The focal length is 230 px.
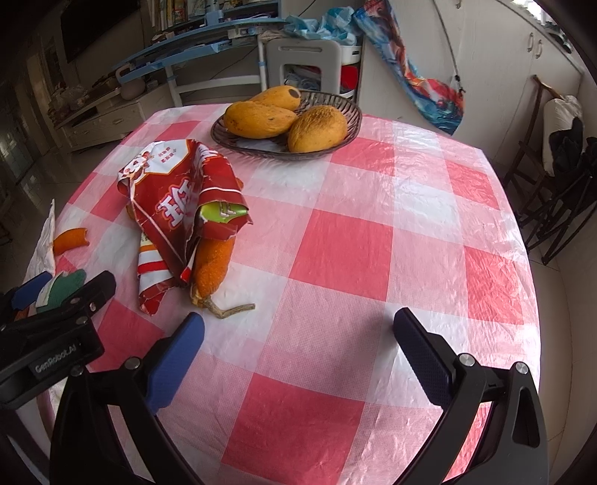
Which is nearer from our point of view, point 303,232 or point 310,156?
point 303,232

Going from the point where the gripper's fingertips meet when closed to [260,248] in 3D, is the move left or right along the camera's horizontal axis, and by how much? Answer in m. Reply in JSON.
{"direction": "left", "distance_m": 0.024}

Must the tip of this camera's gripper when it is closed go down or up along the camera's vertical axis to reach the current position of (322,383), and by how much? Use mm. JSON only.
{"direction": "down", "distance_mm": 26}

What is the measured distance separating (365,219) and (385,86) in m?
0.964

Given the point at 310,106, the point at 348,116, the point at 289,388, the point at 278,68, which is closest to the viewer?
the point at 289,388

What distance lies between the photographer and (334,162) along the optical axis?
7.08 inches

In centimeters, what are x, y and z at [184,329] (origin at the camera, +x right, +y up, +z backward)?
(-5.0, -3.5, -8.8)

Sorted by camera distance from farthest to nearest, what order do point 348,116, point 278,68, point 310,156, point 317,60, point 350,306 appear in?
1. point 278,68
2. point 317,60
3. point 348,116
4. point 310,156
5. point 350,306

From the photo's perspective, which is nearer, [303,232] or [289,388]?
[289,388]

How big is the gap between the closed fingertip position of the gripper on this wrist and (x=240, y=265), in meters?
0.045

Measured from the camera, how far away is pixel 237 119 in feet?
0.576

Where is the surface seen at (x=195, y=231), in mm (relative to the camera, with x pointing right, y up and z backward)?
(-50, 9, -104)

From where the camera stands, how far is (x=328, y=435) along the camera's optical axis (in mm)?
79

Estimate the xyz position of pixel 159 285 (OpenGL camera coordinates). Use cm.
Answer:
(-8.4, -2.1, -11.8)

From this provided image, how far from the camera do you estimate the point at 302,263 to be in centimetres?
13.0

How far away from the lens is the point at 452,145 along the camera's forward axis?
0.205 metres

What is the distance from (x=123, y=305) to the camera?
0.115 m

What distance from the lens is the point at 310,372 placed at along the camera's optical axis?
0.097 meters

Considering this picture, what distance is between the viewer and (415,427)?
76 mm

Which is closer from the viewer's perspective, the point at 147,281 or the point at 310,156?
the point at 147,281

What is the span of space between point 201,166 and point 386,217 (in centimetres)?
12.3

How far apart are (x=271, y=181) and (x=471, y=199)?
0.569 ft

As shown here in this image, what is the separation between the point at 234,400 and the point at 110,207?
204 mm

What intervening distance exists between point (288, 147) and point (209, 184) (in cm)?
9.2

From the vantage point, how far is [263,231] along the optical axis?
14.3 centimetres

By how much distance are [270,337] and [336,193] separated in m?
0.108

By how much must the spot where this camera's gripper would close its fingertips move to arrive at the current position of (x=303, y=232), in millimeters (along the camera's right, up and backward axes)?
(2, 48, -12)
